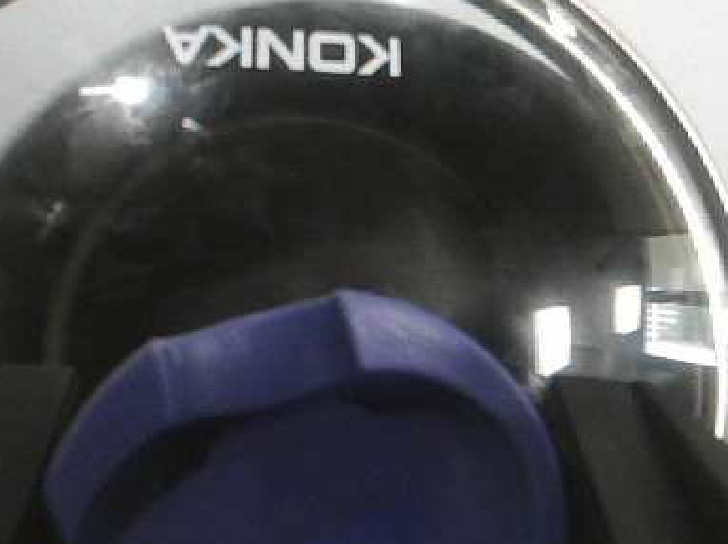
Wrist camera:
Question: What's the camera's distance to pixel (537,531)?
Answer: Approx. 9.3cm

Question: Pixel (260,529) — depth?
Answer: Approx. 9.3cm

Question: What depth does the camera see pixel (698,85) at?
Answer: Approx. 29.2cm

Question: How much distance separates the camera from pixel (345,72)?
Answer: Approx. 19.6cm

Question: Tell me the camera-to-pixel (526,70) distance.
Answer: Approx. 20.3cm

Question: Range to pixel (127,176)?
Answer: Approx. 18.7cm

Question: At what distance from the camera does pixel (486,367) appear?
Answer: Approx. 9.4cm

